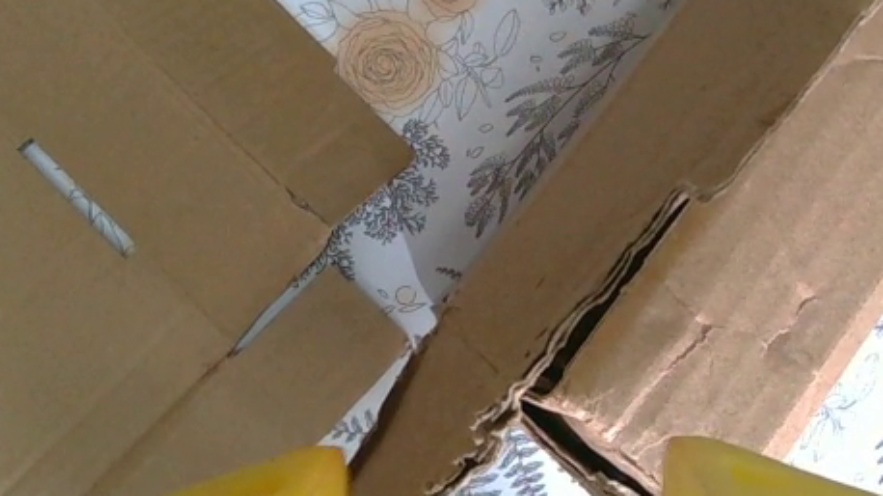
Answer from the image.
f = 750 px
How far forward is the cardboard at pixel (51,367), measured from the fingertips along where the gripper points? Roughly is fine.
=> about 15 cm
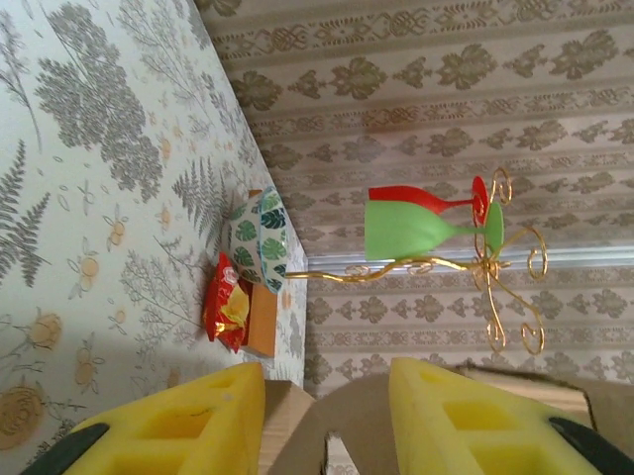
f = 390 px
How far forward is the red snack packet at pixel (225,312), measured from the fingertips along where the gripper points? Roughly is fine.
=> about 24 cm
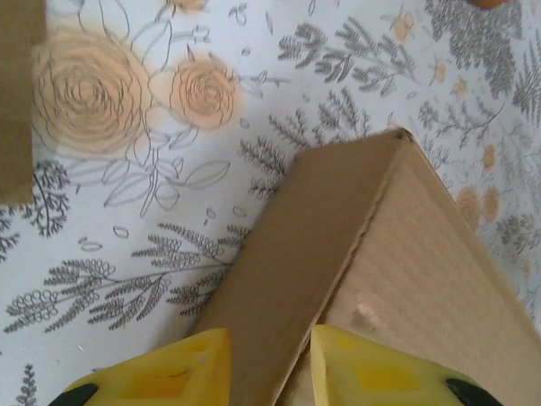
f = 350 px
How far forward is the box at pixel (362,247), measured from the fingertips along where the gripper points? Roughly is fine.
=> about 2 cm
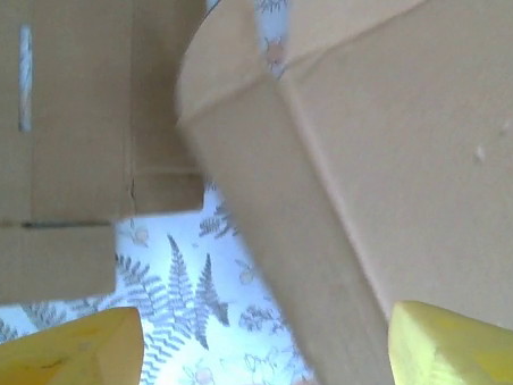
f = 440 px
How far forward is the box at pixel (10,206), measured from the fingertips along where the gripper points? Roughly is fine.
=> about 14 cm
